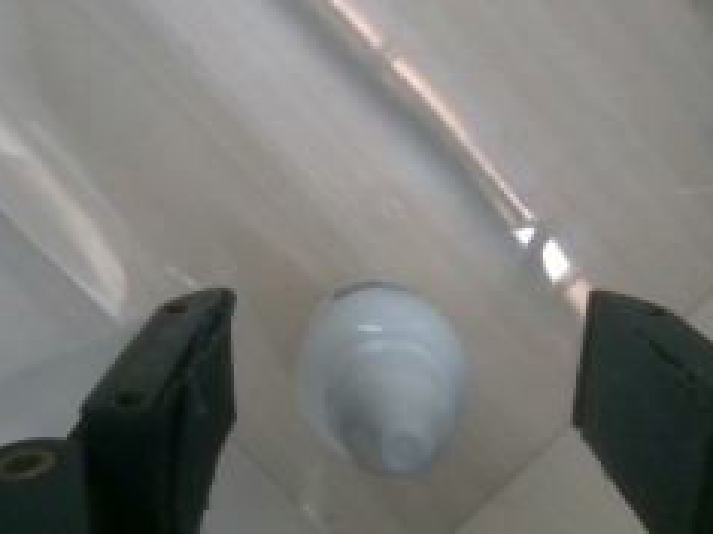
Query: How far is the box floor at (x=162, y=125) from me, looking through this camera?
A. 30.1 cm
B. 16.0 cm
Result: B
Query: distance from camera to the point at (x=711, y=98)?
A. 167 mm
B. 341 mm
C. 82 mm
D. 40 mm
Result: A
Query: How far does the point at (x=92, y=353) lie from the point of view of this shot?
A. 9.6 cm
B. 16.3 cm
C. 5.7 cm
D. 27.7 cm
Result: B
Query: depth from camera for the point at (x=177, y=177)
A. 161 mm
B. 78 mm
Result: A
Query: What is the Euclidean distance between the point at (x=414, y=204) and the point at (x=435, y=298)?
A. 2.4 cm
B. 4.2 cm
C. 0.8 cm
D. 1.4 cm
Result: A
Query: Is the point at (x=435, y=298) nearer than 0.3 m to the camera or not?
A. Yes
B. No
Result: A
